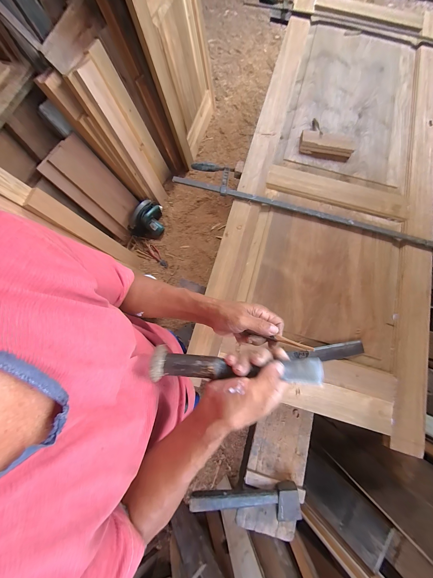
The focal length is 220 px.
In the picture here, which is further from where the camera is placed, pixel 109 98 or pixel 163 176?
pixel 163 176

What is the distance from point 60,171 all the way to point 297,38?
1.48 metres

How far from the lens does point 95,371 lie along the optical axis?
9.32 inches

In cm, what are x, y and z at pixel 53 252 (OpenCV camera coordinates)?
(-17.0, -3.9, 22.8)

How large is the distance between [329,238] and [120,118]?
129.6 cm

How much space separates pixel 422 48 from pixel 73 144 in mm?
1936

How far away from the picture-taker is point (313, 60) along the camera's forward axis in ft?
3.56

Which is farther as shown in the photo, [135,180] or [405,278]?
[135,180]

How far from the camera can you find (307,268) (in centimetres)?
82.5

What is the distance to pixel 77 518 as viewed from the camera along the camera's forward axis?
7.44 inches

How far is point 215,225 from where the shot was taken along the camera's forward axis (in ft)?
5.35

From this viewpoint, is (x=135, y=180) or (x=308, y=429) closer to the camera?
(x=308, y=429)

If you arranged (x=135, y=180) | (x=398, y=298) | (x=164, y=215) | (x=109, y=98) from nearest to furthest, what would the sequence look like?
(x=398, y=298) < (x=109, y=98) < (x=135, y=180) < (x=164, y=215)

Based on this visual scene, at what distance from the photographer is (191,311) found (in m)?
0.41

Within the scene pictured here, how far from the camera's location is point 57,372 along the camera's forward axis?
7.86 inches

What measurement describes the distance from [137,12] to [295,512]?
198.6 centimetres

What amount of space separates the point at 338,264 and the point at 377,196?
0.36 metres

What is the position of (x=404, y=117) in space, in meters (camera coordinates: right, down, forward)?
(0.901, -0.819, 1.047)

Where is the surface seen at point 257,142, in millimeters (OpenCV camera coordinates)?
(182, -650, 970)

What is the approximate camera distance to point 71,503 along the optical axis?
189 mm

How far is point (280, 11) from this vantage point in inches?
48.53

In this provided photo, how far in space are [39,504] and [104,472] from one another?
6.8 cm

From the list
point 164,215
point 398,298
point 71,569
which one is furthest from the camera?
point 164,215
